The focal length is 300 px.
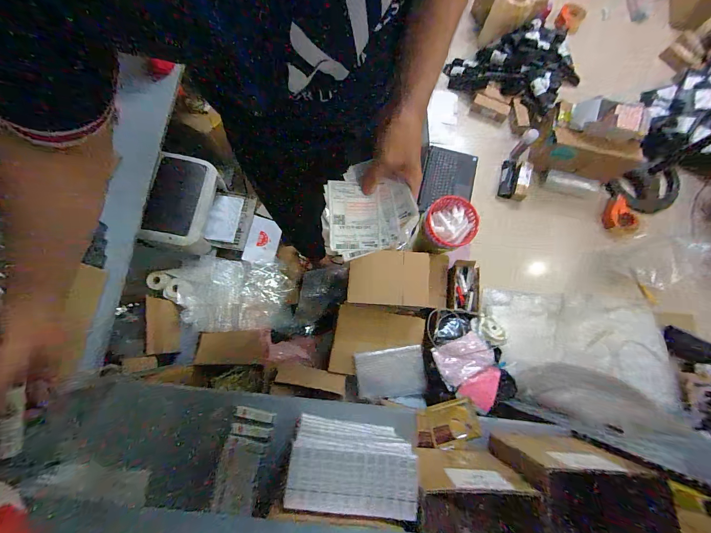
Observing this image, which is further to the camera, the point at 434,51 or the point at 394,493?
the point at 394,493

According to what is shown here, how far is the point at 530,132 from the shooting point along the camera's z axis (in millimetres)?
1542

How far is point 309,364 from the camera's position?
1.180 m

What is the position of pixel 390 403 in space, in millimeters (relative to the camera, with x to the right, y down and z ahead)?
(125, 495, 1084)

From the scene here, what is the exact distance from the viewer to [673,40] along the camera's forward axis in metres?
1.770

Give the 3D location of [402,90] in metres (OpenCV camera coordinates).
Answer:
(0.059, -0.223, 0.380)

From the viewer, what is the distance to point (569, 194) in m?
1.686

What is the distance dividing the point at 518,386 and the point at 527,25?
1780 millimetres

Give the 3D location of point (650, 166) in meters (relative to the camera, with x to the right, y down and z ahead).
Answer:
(1.607, -0.544, 1.629)

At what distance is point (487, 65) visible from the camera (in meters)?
1.638

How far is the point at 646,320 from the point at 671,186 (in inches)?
27.03

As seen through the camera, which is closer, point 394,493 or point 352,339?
point 394,493

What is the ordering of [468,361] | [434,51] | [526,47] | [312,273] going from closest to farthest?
[434,51] → [468,361] → [312,273] → [526,47]

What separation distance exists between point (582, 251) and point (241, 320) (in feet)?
5.763

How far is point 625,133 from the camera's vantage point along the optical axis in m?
1.324

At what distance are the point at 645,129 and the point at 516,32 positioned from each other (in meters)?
0.790

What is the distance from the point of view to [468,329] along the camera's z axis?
1.171 meters

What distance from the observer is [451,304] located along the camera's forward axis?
1275mm

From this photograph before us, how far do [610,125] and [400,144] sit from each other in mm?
1537

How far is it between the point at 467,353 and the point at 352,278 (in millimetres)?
513

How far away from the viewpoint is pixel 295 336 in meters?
1.235

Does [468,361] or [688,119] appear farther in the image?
[688,119]

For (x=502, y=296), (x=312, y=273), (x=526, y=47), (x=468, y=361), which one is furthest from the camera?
(x=526, y=47)
